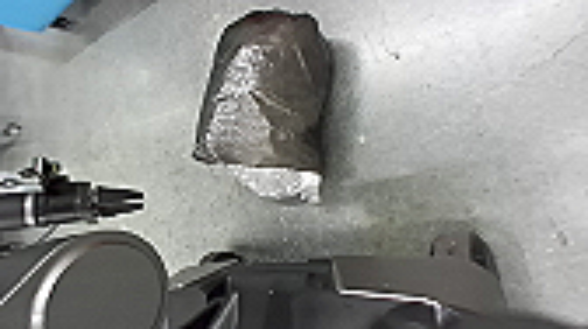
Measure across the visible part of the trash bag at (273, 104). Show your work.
Actual size ≈ 20.8 cm
Edge pixels: (208, 97), (319, 109)
Size in pixels = √((319 − 208)² + (109 − 97)²) = 112 px
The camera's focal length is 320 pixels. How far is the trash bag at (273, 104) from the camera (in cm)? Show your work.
Depth = focal length × actual size / size in pixels = 320 × 20.8 / 112 = 59.4 cm
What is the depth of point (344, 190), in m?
0.686
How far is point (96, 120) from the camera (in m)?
1.356
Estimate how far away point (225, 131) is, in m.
0.578
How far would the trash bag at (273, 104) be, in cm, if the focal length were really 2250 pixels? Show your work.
Depth = focal length × actual size / size in pixels = 2250 × 20.8 / 112 = 417.9 cm
